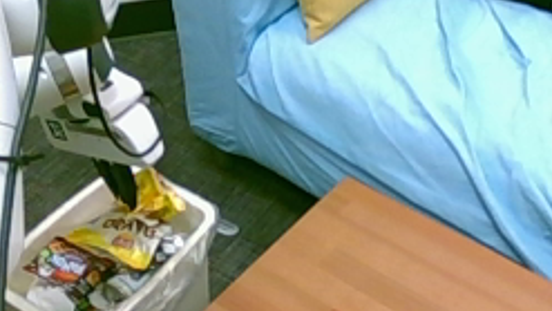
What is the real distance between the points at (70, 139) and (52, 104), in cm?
20.3
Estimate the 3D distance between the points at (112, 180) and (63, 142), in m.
0.086
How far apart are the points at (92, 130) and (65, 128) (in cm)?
5.7
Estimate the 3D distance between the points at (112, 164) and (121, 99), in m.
0.131
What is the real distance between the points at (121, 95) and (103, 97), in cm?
2.2
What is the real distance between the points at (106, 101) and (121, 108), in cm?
2.1
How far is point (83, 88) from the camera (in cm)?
99.7
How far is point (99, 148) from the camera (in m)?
1.162
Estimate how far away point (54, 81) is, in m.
0.973
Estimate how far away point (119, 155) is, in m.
1.141
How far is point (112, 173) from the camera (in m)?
1.197
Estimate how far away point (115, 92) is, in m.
1.082
